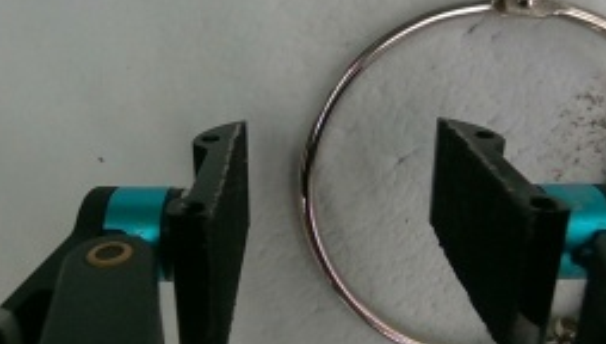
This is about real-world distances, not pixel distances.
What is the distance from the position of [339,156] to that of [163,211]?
54 millimetres

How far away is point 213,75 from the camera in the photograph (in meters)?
0.115

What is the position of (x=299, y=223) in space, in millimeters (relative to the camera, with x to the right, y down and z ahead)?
(-1, 12, 122)

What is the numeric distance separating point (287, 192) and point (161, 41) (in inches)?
1.75

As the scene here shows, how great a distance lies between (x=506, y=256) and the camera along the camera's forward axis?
0.238 feet

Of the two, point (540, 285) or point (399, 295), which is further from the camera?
point (399, 295)

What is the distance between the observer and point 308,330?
0.127 m

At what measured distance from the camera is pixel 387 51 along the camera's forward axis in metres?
0.116

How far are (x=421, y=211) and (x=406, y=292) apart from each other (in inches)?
0.79

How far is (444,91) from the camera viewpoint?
118mm

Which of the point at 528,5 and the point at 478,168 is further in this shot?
the point at 528,5

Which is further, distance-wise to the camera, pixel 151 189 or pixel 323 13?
pixel 323 13

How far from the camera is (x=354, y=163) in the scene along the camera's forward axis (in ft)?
0.395

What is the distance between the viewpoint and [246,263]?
0.406 feet

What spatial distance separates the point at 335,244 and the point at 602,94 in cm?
7.1

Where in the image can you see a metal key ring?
(306, 187)

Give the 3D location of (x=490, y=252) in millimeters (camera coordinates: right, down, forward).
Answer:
(27, 12, 78)

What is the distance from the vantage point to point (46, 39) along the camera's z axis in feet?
0.368
